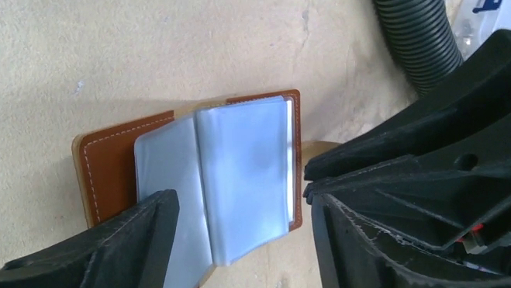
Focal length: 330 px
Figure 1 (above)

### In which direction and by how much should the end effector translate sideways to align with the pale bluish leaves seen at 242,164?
Something like 0.004 meters left.

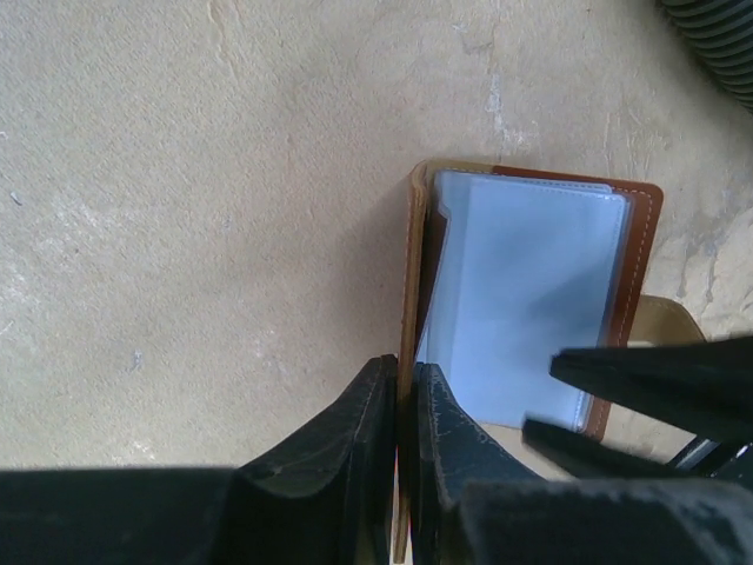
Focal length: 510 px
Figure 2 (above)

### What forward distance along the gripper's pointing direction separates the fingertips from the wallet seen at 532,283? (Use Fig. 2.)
Something like 0.041 meters.

